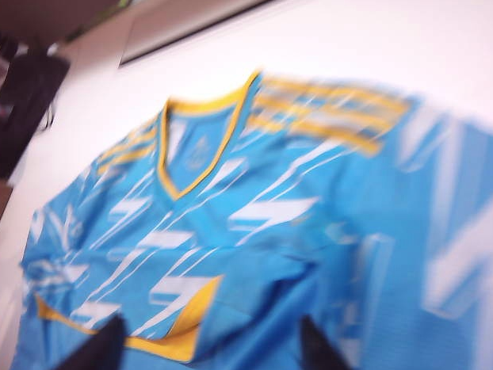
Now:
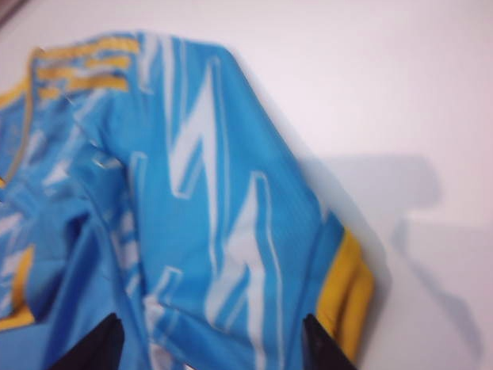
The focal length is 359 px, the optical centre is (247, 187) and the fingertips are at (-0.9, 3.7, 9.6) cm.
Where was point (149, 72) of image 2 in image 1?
[416, 145]
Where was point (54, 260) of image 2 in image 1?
[238, 311]
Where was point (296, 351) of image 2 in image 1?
out of view
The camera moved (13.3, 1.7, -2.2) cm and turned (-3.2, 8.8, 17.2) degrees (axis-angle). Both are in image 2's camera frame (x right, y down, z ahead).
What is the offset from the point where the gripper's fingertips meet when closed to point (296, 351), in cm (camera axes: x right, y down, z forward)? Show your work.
Same point in image 1: out of view, so can't triangulate
Depth by eye ~ 17.8 cm
Right of the camera = (x - centre x) * depth / focal length = (296 - 247) * 17.8 / 359 = 2.4 cm
Down from the camera = (y - centre y) * depth / focal length = (351 - 187) * 17.8 / 359 = 8.1 cm
Offset = (right, down, depth) - fingertips = (2.4, 8.1, 17.8) - (-0.9, 3.7, 9.6) = (3.3, 4.4, 8.2) cm
Would closing now pinch that exact spot? no
